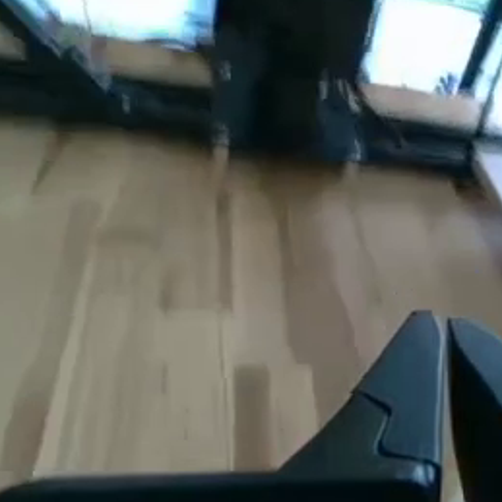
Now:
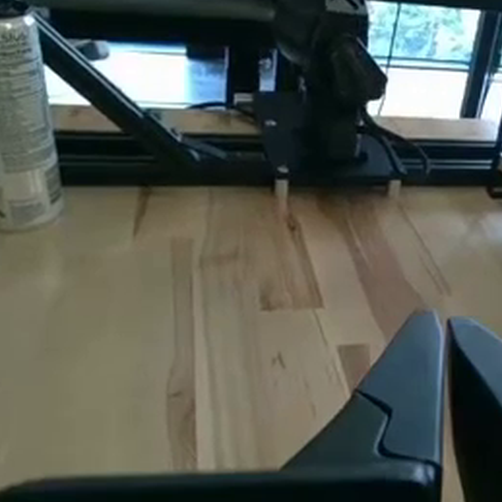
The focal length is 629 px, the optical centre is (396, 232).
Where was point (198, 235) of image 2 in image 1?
[107, 201]
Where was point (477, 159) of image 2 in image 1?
[450, 147]
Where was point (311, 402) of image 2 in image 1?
[184, 437]
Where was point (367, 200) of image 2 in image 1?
[316, 181]
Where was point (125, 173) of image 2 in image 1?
[40, 112]
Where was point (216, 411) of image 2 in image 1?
[67, 438]
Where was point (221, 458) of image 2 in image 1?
hidden
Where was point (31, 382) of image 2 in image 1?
out of view
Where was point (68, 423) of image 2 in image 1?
out of view
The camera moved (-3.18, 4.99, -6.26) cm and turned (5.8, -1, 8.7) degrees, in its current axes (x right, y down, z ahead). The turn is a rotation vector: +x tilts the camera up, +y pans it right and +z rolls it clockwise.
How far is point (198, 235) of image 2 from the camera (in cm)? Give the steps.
In image 1: (107, 201)
Lens distortion: small
Without the rotation = (107, 201) rotated by (-5.8, 1, -8.7) degrees = (123, 308)
Disparity in x = 123 - 198 = -75 px
Pixels from centre = 123 - 396 = -273 px
Depth = (focal length × move right - pixels from centre × move ahead) / disparity = (629 × (-3.18) - (-273) × (-6.26)) / (-75) = (-2000.22 - 1708.98) / (-75) = -3709.2 / (-75) = 49.5 cm
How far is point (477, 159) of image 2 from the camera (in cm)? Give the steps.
In image 1: (450, 147)
Lens distortion: small
Without the rotation = (450, 147) rotated by (-5.8, 1, -8.7) degrees = (452, 203)
Disparity in y = 203 - 159 = 44 px
Pixels from centre = 203 - 232 = -29 px
Depth = (focal length × move down - pixels from centre × move ahead) / disparity = (629 × 4.99 - (-29) × (-6.26)) / 44 = (3138.71 - 181.54) / 44 = 2957.17 / 44 = 67.2 cm
